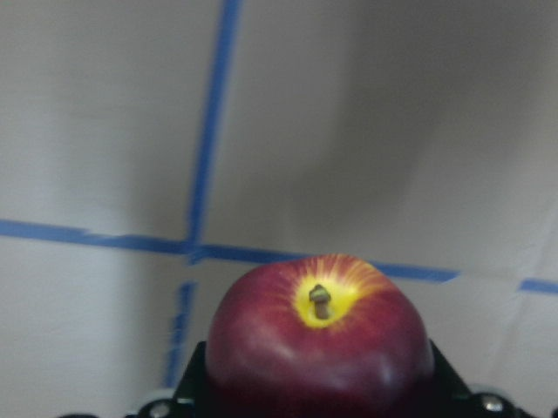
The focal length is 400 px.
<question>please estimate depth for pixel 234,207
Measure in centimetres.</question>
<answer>25 cm.</answer>
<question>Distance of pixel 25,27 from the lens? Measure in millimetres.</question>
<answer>Around 209 mm.</answer>
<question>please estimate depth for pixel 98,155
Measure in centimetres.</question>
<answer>The camera is 23 cm from pixel 98,155.</answer>
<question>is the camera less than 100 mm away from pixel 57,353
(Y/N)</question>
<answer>N.</answer>
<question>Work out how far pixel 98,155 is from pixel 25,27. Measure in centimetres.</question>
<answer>roughly 7 cm</answer>
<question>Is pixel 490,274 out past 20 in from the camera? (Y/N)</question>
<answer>N.</answer>
